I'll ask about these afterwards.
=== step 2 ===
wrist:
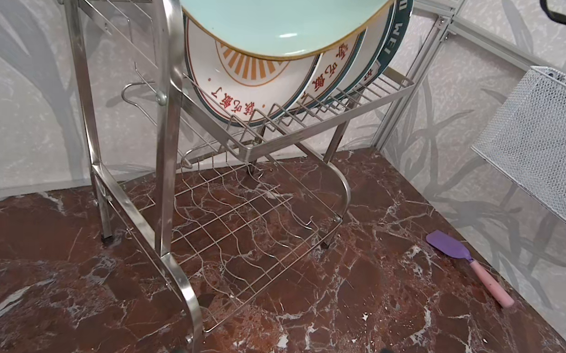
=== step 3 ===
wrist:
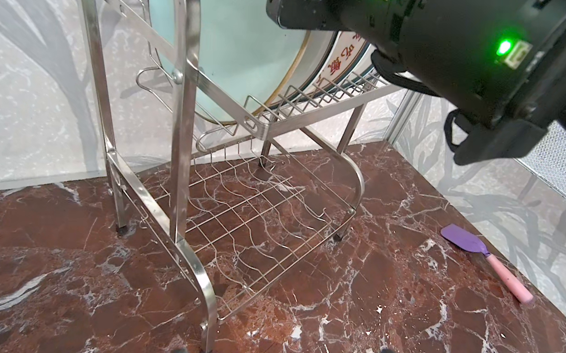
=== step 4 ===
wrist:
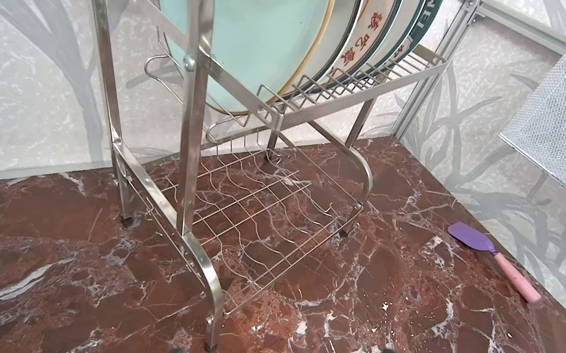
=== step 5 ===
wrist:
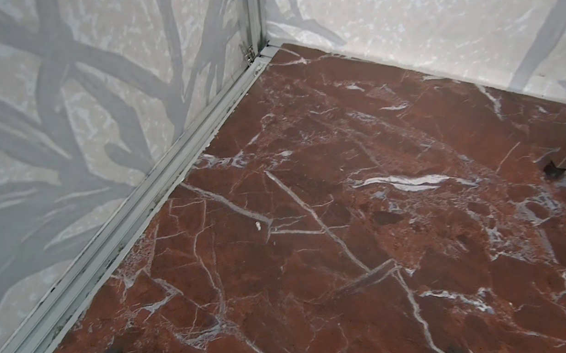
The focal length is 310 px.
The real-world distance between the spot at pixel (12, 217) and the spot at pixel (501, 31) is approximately 55.9 centimeters.
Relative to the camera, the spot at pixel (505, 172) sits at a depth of 31.8 centimeters.
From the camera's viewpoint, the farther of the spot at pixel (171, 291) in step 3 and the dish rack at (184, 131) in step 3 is the spot at pixel (171, 291) in step 3.
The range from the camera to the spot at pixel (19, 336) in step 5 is 28.4 centimeters.
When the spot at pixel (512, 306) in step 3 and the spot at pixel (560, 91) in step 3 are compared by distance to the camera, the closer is the spot at pixel (560, 91) in step 3.
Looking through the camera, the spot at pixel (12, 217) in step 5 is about 26.5 centimeters away.
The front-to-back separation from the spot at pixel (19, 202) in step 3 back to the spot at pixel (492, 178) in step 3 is 28.6 centimeters.
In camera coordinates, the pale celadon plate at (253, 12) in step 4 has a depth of 26.1 centimeters.
